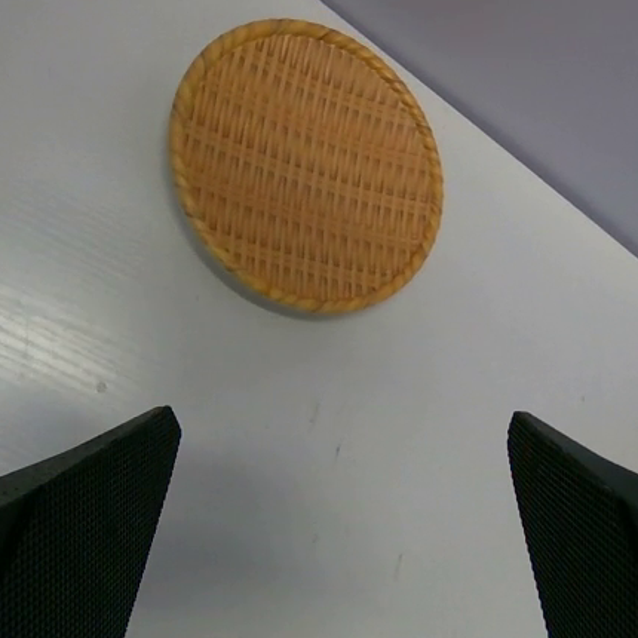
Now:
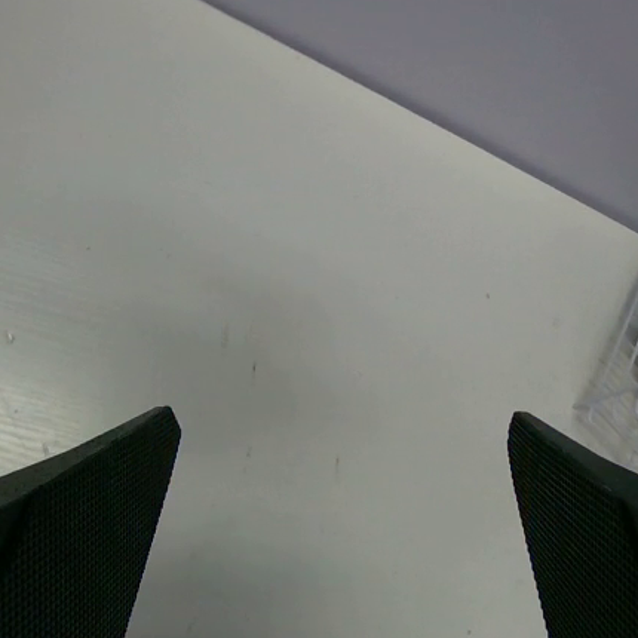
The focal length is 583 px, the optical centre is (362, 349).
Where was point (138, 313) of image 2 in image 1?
[235, 375]
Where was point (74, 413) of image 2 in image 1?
hidden
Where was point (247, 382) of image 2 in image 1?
[328, 463]
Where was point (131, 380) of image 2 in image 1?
[214, 447]
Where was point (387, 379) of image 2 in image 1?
[467, 477]
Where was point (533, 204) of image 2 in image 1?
out of view
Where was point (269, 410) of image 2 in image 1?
[344, 496]
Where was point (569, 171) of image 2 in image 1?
out of view
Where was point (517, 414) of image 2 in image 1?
on the gripper
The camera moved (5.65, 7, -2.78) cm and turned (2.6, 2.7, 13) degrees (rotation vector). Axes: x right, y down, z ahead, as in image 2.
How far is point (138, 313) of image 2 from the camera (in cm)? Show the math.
Same point in image 1: (235, 375)
Lens distortion: small
With the camera's turn undone = (235, 375) rotated by (-2.6, -2.7, -13) degrees = (218, 433)
Shift in y = 433 - 313 = 120 px
Pixels from centre = 433 - 349 = 84 px
Depth = (focal length · move down - pixels from centre · move ahead) / shift = (583 · 7 - 84 · (-2.78)) / 120 = (4081 - (-233.52)) / 120 = 4314.52 / 120 = 36.0 cm
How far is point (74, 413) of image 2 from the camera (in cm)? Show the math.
Same point in image 1: hidden, so can't triangulate
Depth by eye ≈ 32.8 cm
